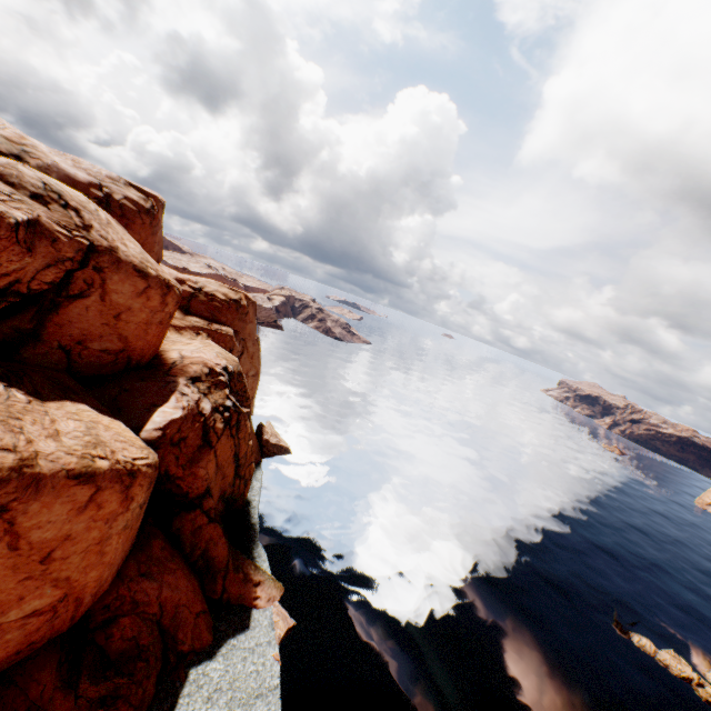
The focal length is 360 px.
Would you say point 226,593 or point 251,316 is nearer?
point 226,593

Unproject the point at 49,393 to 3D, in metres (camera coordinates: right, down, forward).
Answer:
(-16.53, 2.07, 19.20)

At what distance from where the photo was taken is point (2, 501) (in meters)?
14.7

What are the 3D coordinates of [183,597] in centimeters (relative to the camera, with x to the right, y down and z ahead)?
(-1120, 1577, 2320)

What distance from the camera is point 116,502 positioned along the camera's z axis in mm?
18969

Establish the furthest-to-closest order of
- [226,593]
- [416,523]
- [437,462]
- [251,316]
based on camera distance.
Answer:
[437,462] > [251,316] > [416,523] > [226,593]

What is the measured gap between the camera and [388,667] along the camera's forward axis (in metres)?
27.9

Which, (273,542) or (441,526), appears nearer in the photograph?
(273,542)

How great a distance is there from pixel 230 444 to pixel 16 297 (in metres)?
17.9

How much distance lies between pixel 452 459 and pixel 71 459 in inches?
2579

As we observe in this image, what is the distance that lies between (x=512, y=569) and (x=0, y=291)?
183 ft

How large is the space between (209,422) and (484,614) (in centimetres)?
3352

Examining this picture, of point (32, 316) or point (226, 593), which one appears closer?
point (32, 316)

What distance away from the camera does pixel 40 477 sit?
52.0ft

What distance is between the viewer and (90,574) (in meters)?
18.3

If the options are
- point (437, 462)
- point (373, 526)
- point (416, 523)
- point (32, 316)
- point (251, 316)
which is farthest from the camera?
point (437, 462)

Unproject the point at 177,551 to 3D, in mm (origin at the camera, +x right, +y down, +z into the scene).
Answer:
(-12837, 14117, 25594)

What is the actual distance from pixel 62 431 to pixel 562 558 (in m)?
61.0

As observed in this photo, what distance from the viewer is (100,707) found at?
1738 centimetres

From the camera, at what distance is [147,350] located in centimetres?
2955

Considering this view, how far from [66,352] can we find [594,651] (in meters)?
55.5

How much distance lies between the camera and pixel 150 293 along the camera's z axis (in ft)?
92.6

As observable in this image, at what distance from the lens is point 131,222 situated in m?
31.6
